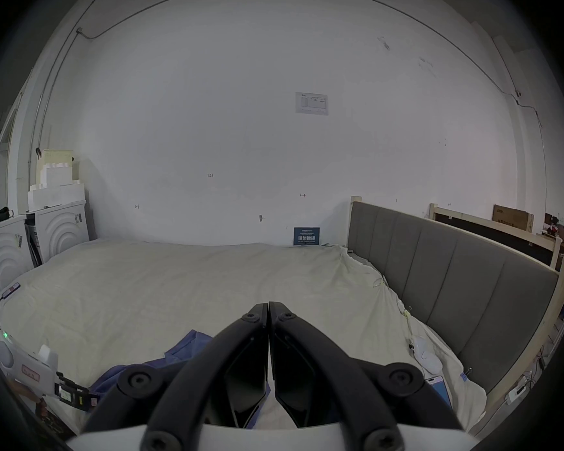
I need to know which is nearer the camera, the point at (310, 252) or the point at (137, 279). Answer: the point at (137, 279)
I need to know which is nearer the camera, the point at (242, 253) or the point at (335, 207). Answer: the point at (242, 253)
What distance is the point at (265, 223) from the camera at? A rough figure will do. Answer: about 1216 mm
